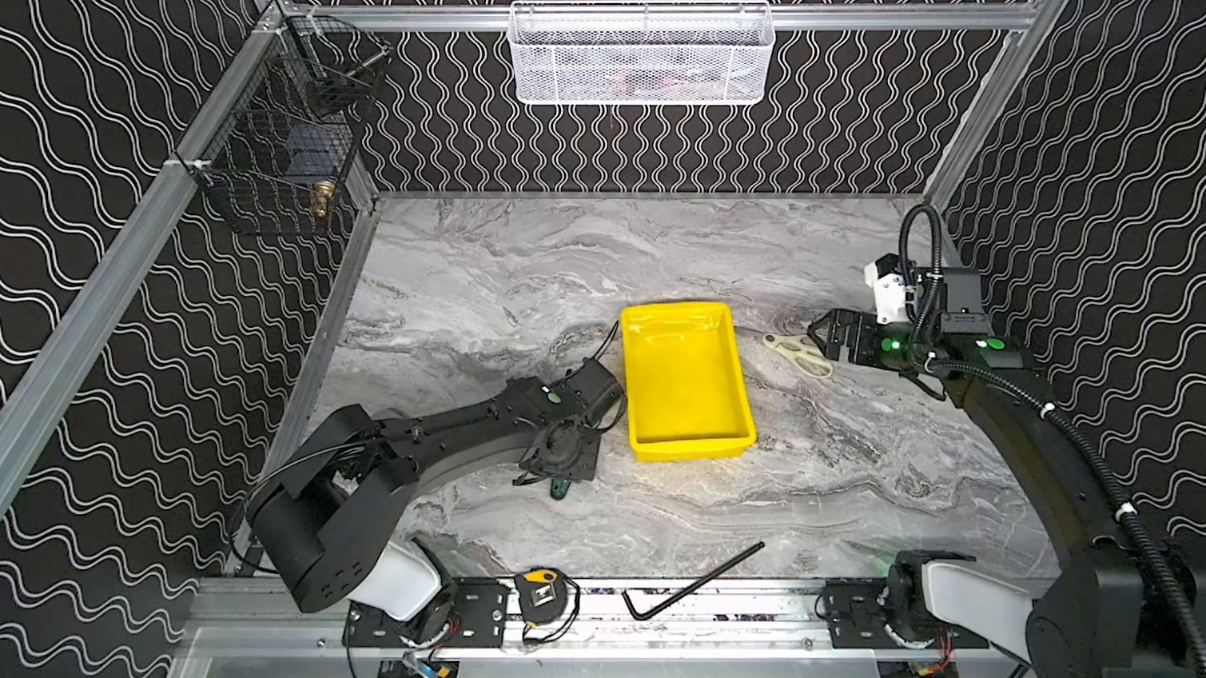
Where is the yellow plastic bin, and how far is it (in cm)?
(687, 391), 94.0 cm
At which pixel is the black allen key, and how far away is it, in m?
(706, 577), 0.783 m
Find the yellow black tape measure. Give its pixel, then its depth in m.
(542, 591), 0.749 m
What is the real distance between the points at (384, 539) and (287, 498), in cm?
8.0
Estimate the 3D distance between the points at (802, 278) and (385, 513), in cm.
85.5
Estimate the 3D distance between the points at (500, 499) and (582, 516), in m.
0.121
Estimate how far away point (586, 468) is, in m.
0.784
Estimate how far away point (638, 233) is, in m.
1.171
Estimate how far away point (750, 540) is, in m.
0.820
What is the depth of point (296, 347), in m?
1.017
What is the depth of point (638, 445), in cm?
83.2
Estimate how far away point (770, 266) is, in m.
1.118
